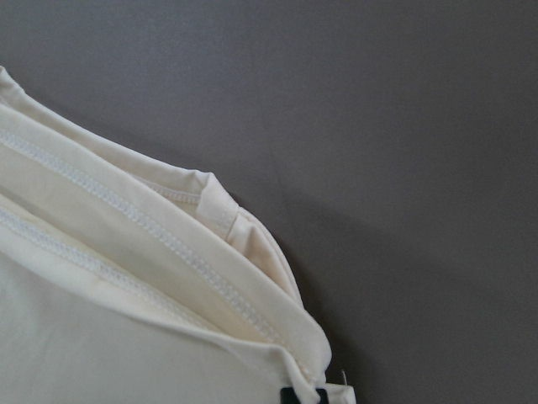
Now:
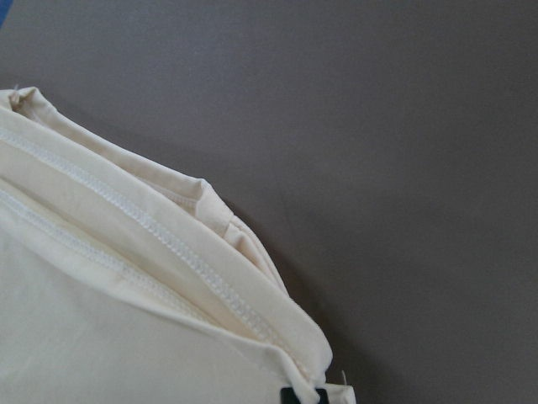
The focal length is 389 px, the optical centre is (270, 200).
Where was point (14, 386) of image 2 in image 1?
out of view
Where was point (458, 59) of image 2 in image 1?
[467, 38]
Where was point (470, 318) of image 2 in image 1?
[482, 320]
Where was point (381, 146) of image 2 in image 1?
[383, 132]
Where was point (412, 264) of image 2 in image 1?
[418, 261]
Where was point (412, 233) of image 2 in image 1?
[418, 227]
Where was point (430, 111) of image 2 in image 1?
[437, 94]
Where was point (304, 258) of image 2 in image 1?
[300, 255]
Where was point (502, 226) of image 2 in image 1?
[516, 219]
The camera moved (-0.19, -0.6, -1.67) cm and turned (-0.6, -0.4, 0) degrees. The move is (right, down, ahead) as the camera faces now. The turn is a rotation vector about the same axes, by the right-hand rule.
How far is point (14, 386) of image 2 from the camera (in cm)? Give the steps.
Match in image 1: out of view, so can't triangulate
Estimated depth ~ 22.0 cm
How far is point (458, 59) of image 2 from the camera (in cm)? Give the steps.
Match in image 1: (467, 38)
Lens distortion: small
Corrected for the turn = (467, 38) rotated by (0.6, 0.4, 0) degrees = (471, 33)
Disparity in y = 33 - 59 = -26 px
Pixels from centre = 33 - 200 = -167 px
Depth = (focal length * move down - pixels from centre * move ahead) / disparity = (389 * (-0.6) - (-167) * (-1.67)) / (-26) = (-233.4 - 278.89) / (-26) = -512.29 / (-26) = 19.7 cm
